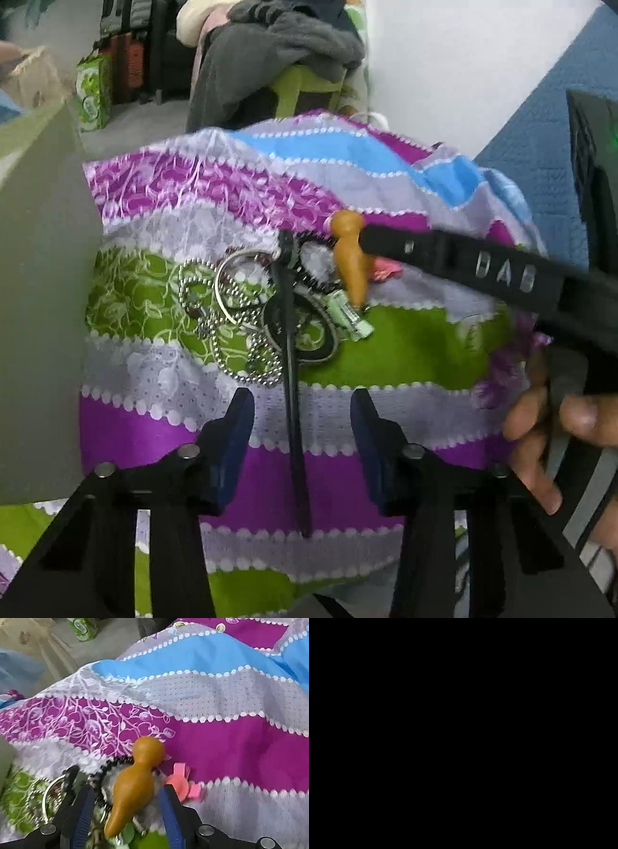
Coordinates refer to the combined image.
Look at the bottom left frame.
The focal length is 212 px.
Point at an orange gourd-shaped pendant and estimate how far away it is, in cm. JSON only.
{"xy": [137, 781], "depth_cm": 15.5}
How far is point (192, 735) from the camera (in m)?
0.189
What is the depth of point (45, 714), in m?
0.267
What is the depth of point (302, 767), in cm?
13.1
